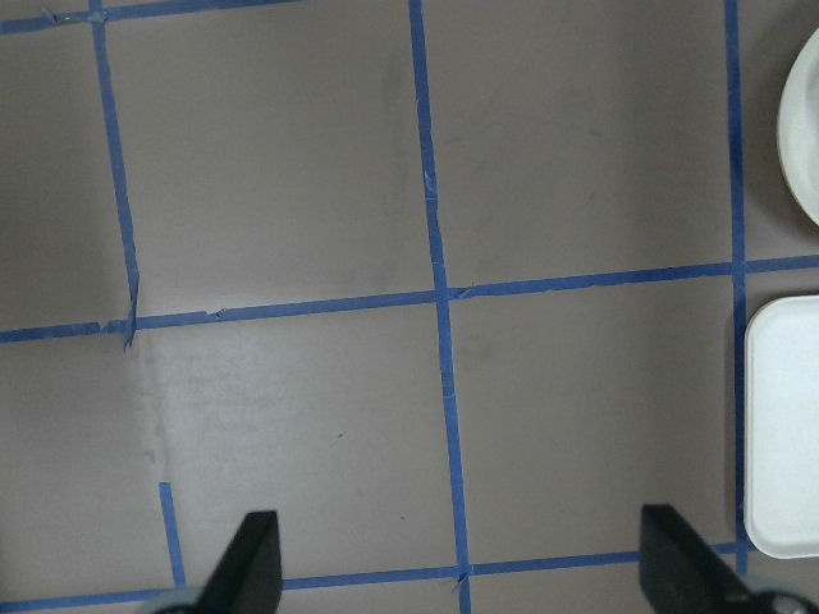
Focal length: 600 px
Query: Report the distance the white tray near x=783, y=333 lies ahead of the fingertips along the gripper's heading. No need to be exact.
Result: 325 millimeters ahead.
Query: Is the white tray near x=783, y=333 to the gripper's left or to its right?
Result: It's right for the white tray near x=783, y=333.
